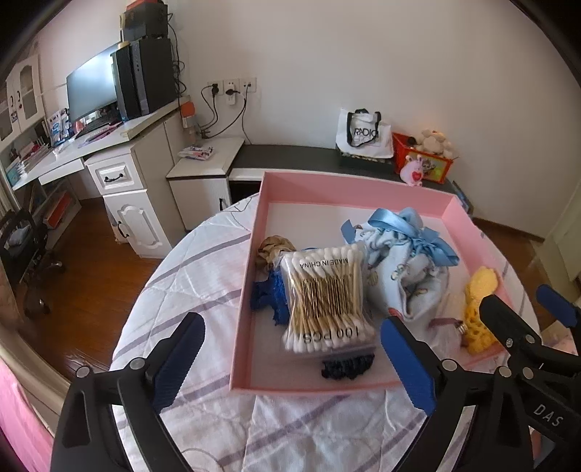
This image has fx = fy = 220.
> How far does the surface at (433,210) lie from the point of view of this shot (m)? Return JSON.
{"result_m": 0.286}
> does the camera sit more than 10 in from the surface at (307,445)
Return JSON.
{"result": false}
